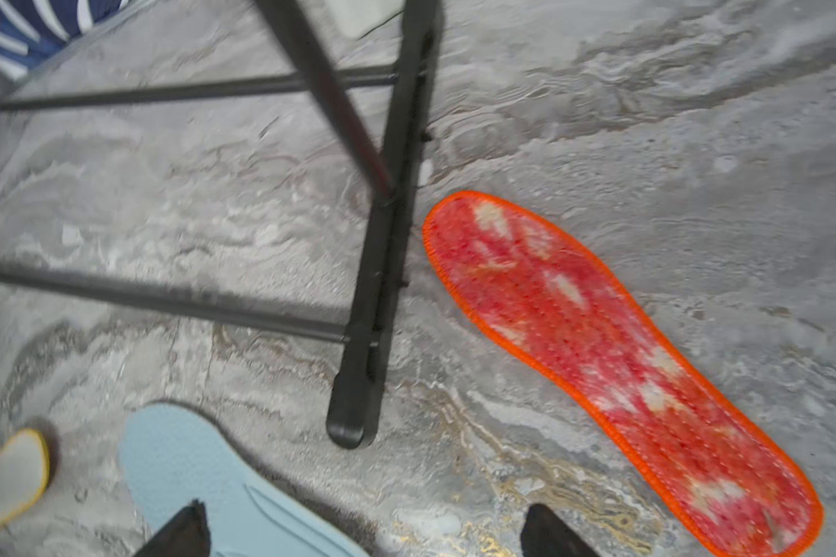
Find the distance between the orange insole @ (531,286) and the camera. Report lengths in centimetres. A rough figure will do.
About 23 centimetres.
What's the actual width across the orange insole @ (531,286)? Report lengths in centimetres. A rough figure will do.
Looks like 6 centimetres.
